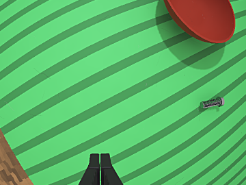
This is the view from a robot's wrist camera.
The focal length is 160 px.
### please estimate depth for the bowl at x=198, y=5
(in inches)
8.6 inches

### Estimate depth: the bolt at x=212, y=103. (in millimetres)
209 millimetres

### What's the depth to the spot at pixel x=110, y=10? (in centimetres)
19.8 centimetres

